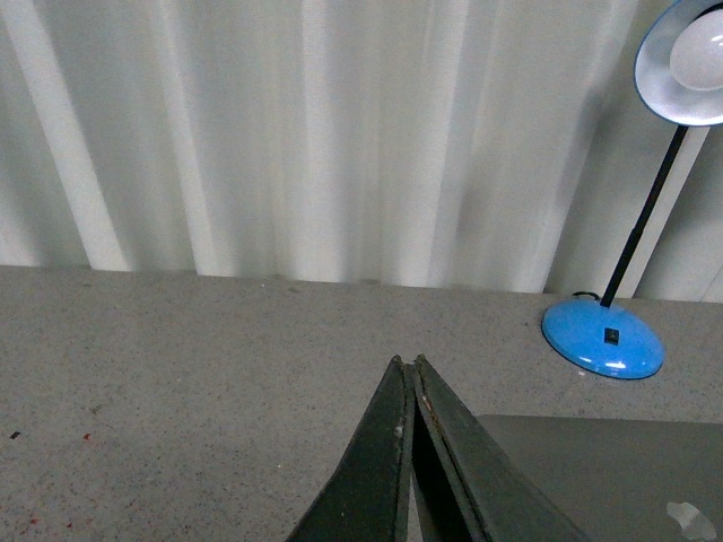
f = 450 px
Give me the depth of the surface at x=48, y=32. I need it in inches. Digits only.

18.7

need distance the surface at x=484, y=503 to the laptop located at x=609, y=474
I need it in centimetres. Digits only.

41.1

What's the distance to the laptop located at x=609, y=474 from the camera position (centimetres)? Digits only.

39.1

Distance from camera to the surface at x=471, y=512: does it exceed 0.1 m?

No.

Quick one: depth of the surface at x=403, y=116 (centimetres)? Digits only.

53.1

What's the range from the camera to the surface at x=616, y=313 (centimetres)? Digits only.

55.7

